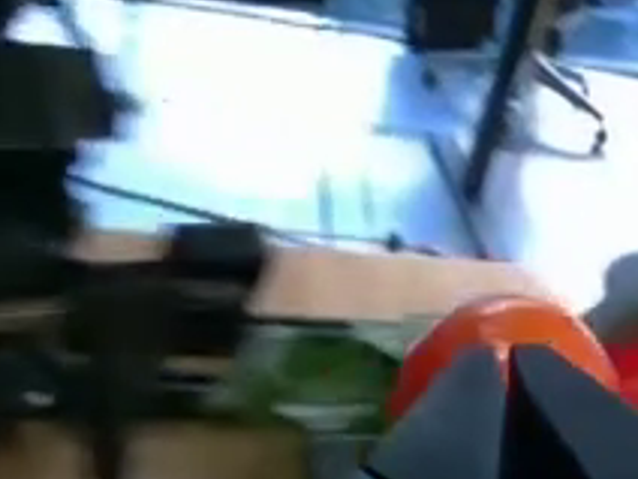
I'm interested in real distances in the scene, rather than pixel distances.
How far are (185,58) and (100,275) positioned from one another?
9.699ft

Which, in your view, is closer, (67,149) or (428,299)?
(67,149)

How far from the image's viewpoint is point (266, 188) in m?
2.56

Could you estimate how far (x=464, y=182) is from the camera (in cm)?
272.0

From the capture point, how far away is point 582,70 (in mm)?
3725

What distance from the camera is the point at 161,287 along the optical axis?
318mm

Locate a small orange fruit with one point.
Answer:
(476, 338)

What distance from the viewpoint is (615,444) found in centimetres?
7.7

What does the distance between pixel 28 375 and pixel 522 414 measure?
17.30 inches

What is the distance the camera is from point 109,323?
30.7cm

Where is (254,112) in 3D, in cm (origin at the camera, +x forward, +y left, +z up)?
(295.0, 18.4, 38.0)

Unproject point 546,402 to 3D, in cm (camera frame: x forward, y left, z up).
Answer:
(8.7, -2.1, -1.5)

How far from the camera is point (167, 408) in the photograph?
21.13 inches

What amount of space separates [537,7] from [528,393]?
7.887ft

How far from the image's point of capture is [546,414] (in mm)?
84

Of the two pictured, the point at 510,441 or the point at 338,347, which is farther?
the point at 338,347

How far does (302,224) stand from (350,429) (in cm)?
207.5

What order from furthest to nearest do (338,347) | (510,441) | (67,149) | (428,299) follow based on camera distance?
1. (428,299)
2. (338,347)
3. (67,149)
4. (510,441)
